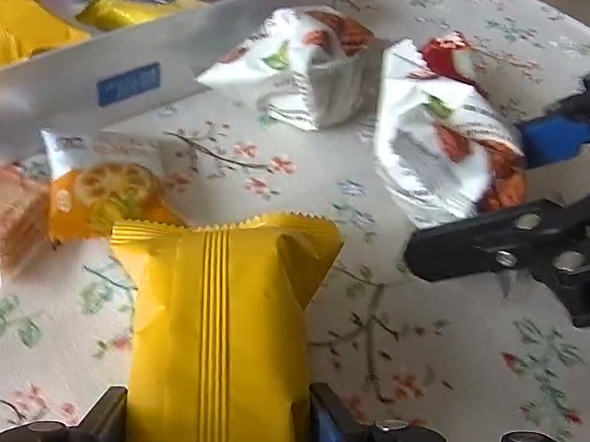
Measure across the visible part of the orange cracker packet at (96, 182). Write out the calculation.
Physical size ~ 4.2 cm
Edges: (51, 186), (164, 177)
Apparent size = sqrt((164 - 51)**2 + (186 - 177)**2) = 113 px
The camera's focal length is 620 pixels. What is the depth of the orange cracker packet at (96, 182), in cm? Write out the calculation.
Distance = focal length * physical size / apparent size = 620 * 4.2 / 113 = 23.0 cm
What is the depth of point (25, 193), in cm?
22.0
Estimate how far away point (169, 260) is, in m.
0.153
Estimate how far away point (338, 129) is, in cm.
27.6
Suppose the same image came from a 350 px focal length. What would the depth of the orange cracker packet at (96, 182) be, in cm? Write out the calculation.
Distance = focal length * physical size / apparent size = 350 * 4.2 / 113 = 13.0 cm
